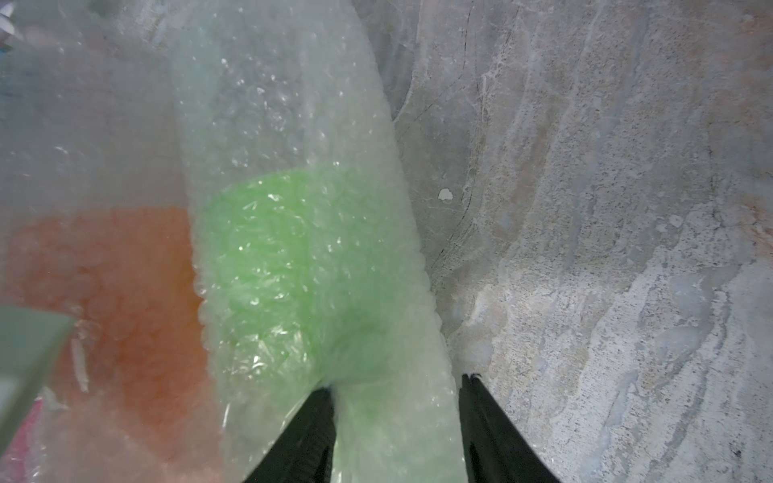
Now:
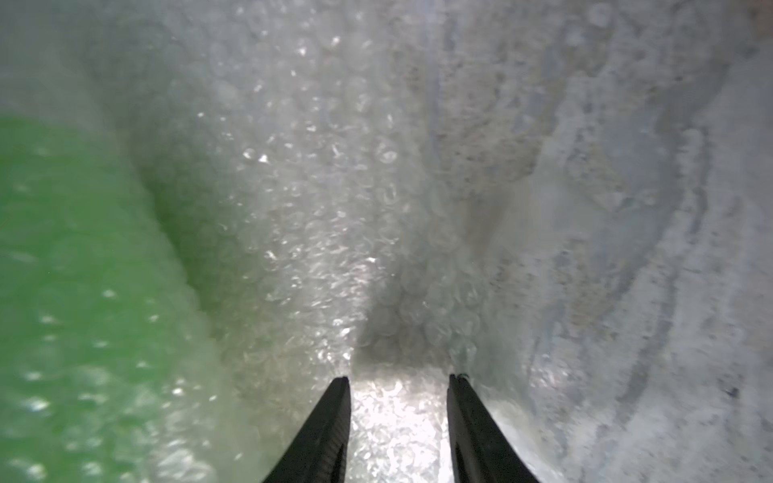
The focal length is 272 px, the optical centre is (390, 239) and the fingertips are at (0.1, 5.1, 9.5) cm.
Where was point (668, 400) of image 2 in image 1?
[697, 451]
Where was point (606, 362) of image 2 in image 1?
[660, 417]
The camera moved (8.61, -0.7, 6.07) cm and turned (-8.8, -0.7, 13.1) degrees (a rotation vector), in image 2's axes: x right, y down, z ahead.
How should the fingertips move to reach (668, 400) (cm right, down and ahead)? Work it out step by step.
Same point in image 1: (697, 451)
Lens distortion: small, but non-square pixels can throw off triangulation
Depth by eye ~ 8.5 cm
Right of the camera ~ 8.7 cm
Down from the camera ~ 4.7 cm
From the fingertips = (right, down, depth) - fingertips = (8.7, 4.7, 8.5) - (0.1, 5.1, 9.5) = (8.6, -0.4, -1.0) cm
Between the fingers? no
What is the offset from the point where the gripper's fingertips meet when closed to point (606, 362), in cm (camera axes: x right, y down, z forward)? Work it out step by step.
Same point in image 1: (660, 417)
Lens distortion: small
Corrected for the turn = (660, 417) rotated by (8.8, 0.7, -13.1) degrees = (676, 304)
Shift in x = 676 - 606 = 70 px
Pixels from centre = 676 - 390 = 286 px
Depth = (focal length * move right - pixels from centre * move ahead) / shift = (272 * 8.61 - 286 * 6.07) / 70 = (2341.92 - 1736.02) / 70 = 605.9 / 70 = 8.7 cm
Right of the camera ~ 6.9 cm
Down from the camera ~ 3.7 cm
From the fingertips = (right, down, depth) - fingertips = (6.9, 3.7, 8.7) - (0.1, 5.1, 9.5) = (6.8, -1.4, -0.8) cm
Between the fingers? no
